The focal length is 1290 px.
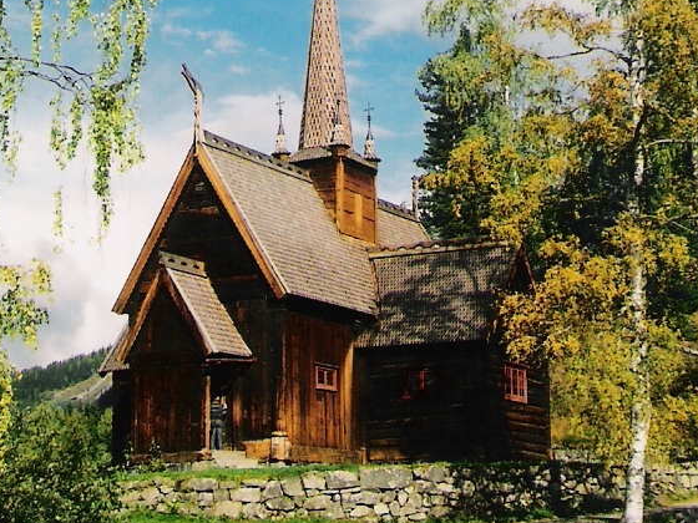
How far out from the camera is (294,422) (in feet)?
102

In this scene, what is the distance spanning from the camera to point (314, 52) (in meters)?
38.1

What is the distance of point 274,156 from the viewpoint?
38718 mm

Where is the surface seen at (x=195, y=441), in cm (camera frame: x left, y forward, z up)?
(354, 2963, -414)

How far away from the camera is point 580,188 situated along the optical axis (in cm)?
2670

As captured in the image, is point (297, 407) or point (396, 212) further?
point (396, 212)

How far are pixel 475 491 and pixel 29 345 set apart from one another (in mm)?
15194

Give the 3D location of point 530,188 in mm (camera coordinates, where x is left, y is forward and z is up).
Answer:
(-3600, 25930, 1450)

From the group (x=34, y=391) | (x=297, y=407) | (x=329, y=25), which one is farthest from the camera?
(x=34, y=391)

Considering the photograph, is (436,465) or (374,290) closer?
(436,465)

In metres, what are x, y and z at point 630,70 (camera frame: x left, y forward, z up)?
(-5.68, 26.48, 3.87)

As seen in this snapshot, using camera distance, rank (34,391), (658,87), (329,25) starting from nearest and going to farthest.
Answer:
1. (658,87)
2. (329,25)
3. (34,391)

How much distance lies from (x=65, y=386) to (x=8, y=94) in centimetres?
5779

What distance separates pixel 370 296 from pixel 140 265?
613 cm

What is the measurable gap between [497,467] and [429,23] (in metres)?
21.3

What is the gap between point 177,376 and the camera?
99.2 feet

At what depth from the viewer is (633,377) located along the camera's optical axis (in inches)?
946

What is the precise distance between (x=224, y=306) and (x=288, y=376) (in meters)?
2.37

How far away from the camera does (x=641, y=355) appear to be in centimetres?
2474

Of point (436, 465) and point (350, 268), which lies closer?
point (436, 465)

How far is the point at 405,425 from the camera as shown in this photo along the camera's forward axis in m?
33.0

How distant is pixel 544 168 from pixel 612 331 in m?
3.50

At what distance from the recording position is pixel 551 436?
39.5 metres
